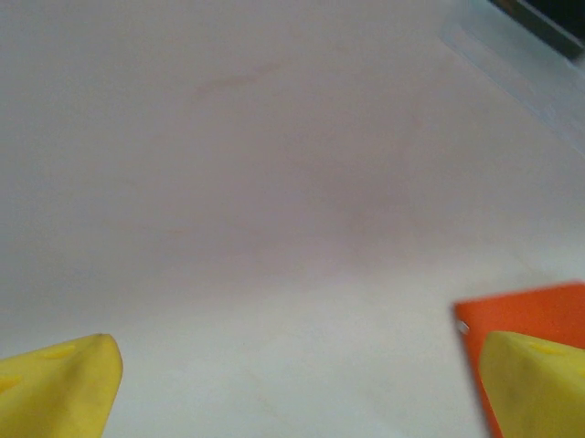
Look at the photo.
> Point [278, 209] and the card holder seen at [516, 316]: distance (m)?
0.155
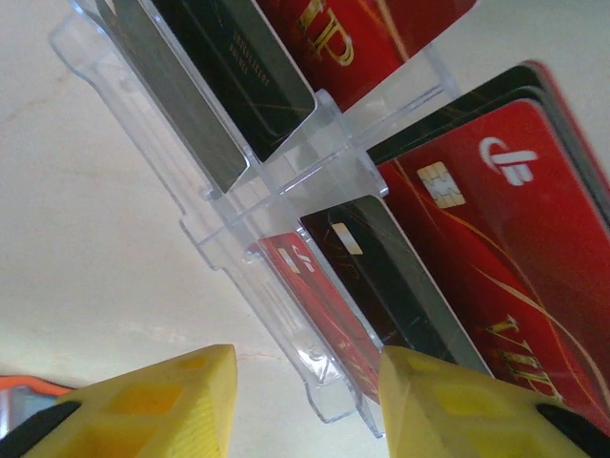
> Point [320, 207] and point [417, 349]: distance (m)?
0.049
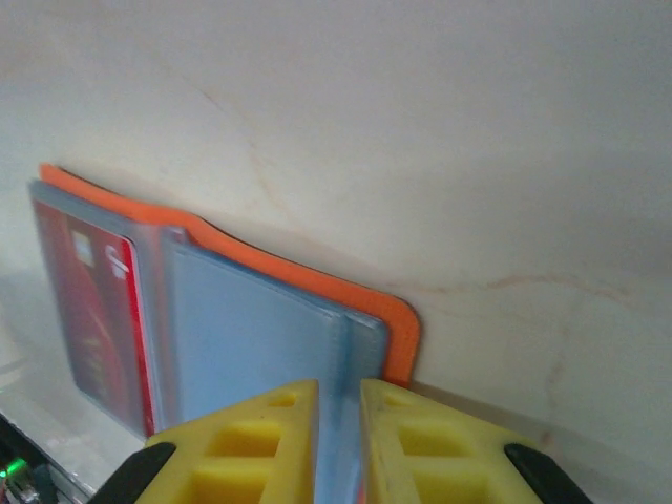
> The raised blue sleeve leaf seen at [357, 336] and point [426, 324]: distance (m)?
0.016
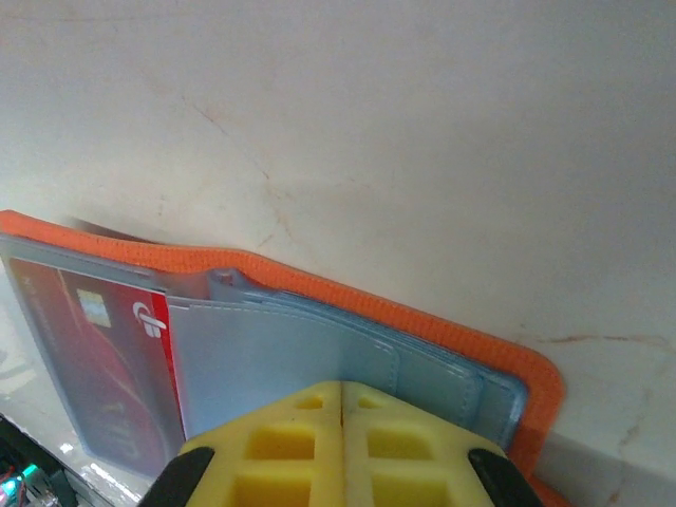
> Point [212, 26] and the stacked blue pockets seen at [285, 354]: distance (m)?
0.069
